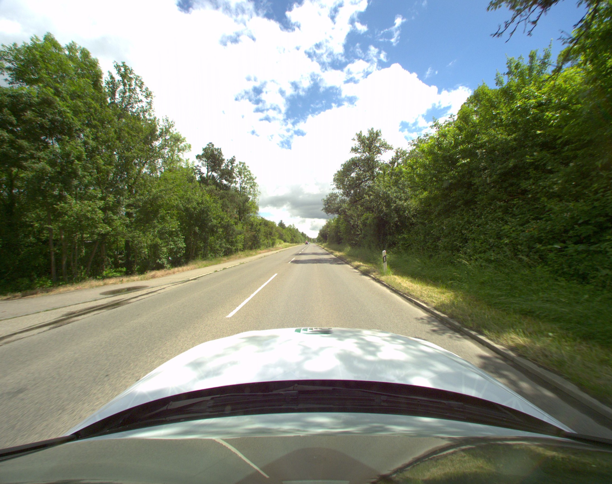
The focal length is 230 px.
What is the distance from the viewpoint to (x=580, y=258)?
5.27m

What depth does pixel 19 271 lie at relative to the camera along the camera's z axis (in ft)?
40.1

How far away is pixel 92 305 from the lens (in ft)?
22.5

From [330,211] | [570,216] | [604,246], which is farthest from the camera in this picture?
[330,211]

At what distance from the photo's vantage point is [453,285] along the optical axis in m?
7.39

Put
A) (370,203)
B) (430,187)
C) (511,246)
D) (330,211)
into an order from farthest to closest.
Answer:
(330,211)
(370,203)
(430,187)
(511,246)

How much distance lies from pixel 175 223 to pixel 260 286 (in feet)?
36.6

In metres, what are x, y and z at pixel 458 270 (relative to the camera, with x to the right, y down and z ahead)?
(4.95, 0.99, 7.66)

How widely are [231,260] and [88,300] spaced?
641 inches

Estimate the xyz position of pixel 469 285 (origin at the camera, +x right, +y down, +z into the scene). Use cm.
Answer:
(448, 125, 644)

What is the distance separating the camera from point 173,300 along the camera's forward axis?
6.74 m

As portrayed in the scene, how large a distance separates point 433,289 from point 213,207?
17.2 meters

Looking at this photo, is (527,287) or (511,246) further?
(511,246)

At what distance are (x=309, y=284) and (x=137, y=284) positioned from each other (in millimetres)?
7898

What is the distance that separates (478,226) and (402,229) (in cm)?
646

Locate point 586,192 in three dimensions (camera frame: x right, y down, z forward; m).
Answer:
(7.46, -1.29, 6.18)

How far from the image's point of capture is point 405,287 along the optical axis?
22.1 ft

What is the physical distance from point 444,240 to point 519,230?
2941 millimetres

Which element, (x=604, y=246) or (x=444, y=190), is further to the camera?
(x=444, y=190)

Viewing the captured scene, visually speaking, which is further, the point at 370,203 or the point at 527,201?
the point at 370,203

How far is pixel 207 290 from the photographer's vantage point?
313 inches

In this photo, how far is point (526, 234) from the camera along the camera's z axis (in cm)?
660

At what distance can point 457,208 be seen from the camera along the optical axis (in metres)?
10.4
